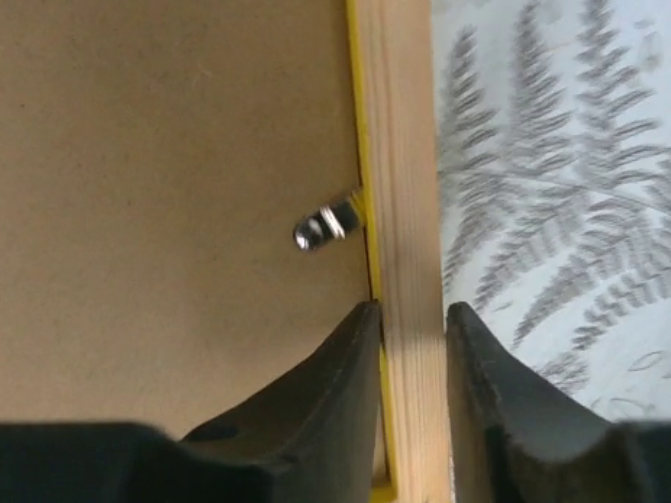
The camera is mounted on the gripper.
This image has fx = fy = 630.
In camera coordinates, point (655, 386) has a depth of 199 mm.
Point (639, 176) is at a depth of 168 mm.
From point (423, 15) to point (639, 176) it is 83 mm.
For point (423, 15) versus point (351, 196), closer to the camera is point (423, 15).
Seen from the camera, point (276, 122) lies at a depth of 142 mm.
